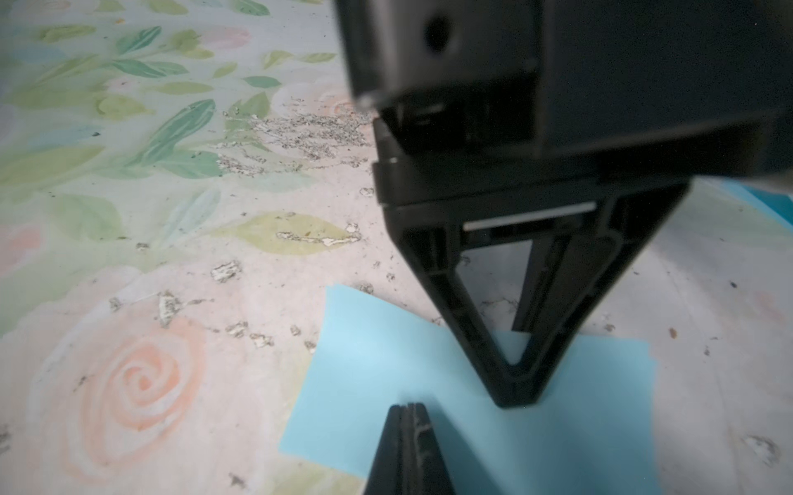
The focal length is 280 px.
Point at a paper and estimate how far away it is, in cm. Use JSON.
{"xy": [574, 444], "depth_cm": 10.0}
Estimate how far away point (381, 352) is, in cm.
11.2
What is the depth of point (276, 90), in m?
0.20
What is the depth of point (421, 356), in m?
0.11
